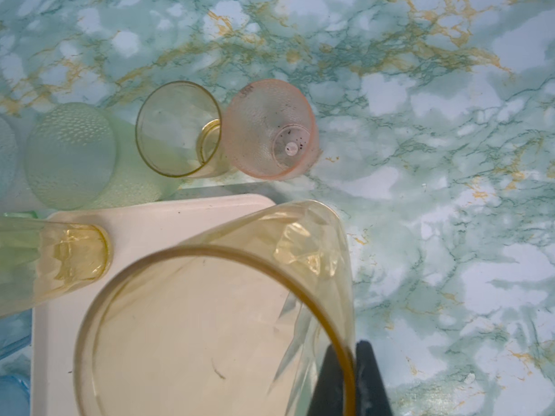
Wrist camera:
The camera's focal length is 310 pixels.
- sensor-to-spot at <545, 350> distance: 244 millimetres.
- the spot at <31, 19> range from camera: 397 millimetres.
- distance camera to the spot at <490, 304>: 257 millimetres.
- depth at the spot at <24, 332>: 382 millimetres.
